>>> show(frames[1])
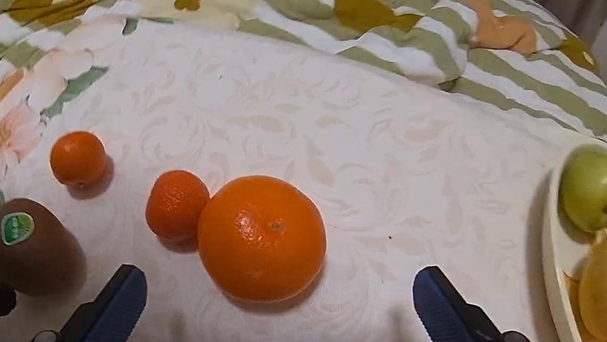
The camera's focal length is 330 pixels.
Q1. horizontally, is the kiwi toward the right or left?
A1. left

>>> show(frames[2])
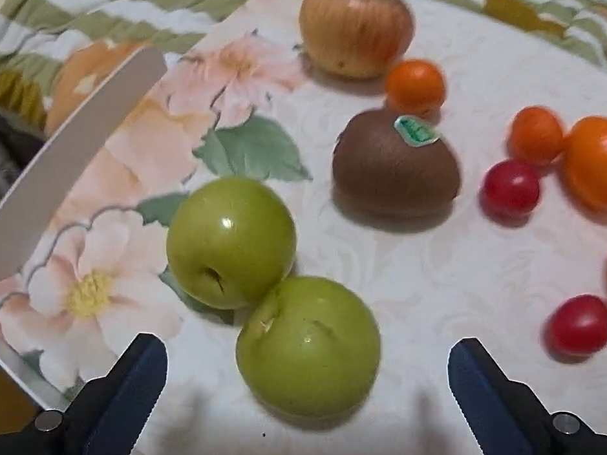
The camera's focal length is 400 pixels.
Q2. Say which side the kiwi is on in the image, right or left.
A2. right

